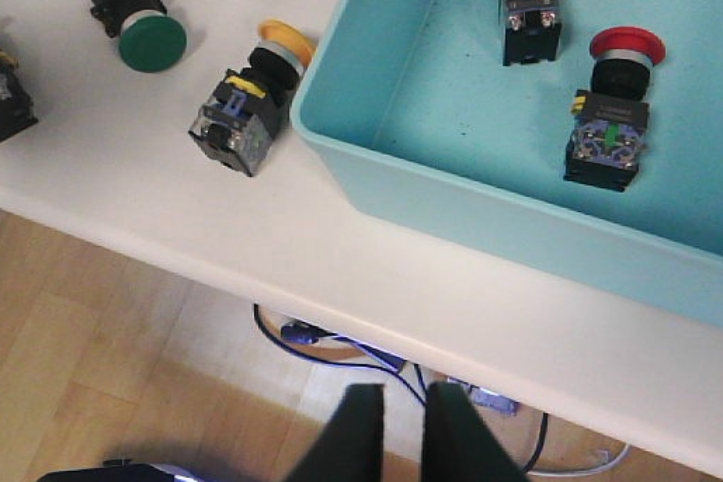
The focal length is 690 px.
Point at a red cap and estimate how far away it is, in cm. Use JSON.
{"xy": [639, 40], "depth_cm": 35.4}
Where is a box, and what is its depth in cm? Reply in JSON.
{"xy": [442, 141], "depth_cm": 38.4}
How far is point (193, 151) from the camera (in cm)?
39.6
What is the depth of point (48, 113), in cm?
40.8
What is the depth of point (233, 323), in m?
1.14
